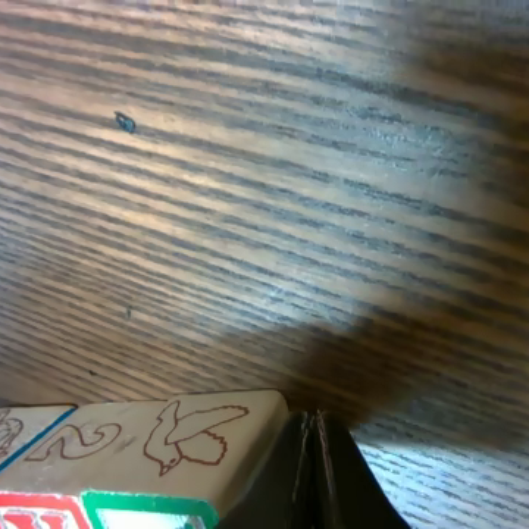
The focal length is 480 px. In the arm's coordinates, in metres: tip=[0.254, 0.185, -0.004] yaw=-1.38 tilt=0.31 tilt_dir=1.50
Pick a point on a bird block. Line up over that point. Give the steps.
Bird block: pixel (197, 432)
Where the gripper would land: (316, 418)
Gap right in the image ≈ -0.021 m
Gap up in the image ≈ 0.000 m
Image right, in the arm's axes = (cos(yaw), sin(yaw)) = (cos(-1.38), sin(-1.38)) = (0.190, -0.982)
Image up, in the arm's axes = (-sin(yaw), cos(yaw)) = (0.982, 0.190)
Move = gap right * image right + gap up * image up = -0.021 * (0.190, -0.982) + 0.000 * (0.982, 0.190) = (-0.004, 0.021) m
Goal = tip + move = (0.254, 0.185) + (-0.004, 0.021) = (0.250, 0.206) m
Distance to move = sqrt((-0.004)^2 + 0.021^2) = 0.021 m
Lined up already (within 0.02 m)? 0.021 >= 0.02, so no
